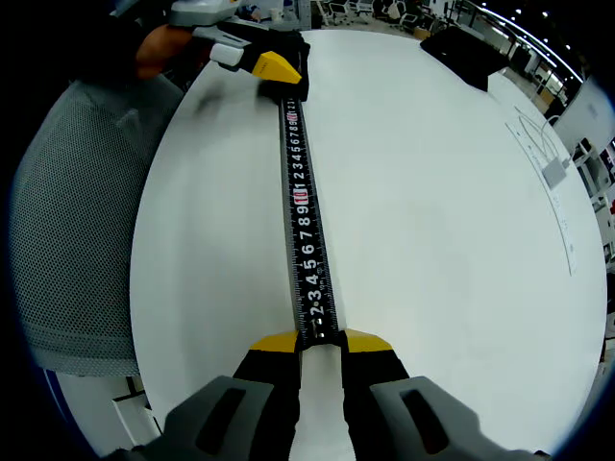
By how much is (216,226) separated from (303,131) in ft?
0.38

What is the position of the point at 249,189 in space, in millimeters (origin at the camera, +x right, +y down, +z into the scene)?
(-56, -39, 163)

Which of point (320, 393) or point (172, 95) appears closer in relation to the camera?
point (320, 393)

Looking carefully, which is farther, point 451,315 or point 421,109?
point 421,109

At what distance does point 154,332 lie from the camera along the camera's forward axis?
0.402 ft

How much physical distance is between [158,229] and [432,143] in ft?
0.97

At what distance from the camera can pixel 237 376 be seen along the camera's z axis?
61mm

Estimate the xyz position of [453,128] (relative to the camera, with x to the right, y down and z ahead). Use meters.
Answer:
(0.174, -0.136, 0.188)

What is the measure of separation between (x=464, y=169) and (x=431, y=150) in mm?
42

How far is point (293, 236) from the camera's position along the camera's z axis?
5.35 inches

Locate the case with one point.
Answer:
(289,85)

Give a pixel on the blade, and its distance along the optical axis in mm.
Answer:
(305, 231), 138 mm

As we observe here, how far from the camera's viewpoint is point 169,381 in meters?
0.11

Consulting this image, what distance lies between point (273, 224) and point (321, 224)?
3.7 cm

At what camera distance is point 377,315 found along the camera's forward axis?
12.6 centimetres

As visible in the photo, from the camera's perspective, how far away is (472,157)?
0.17 meters

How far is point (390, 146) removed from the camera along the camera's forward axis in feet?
0.57

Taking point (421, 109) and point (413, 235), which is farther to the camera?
point (421, 109)

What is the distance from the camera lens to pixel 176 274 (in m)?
0.14
